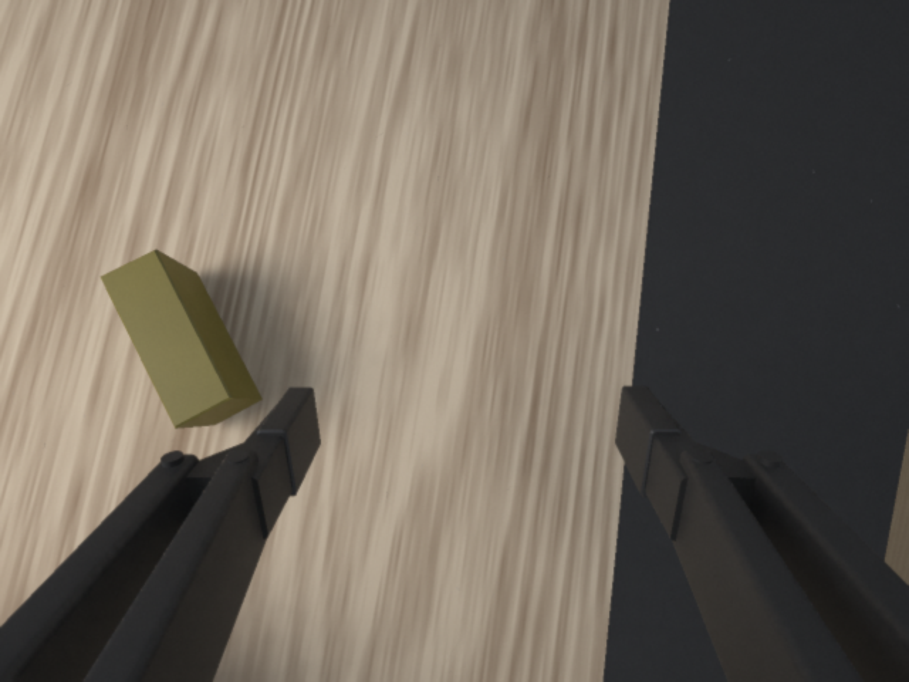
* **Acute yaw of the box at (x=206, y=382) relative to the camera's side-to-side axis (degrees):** 61
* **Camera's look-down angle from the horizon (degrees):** 82
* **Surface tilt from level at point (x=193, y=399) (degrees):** 0
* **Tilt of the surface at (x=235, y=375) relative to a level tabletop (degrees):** 90
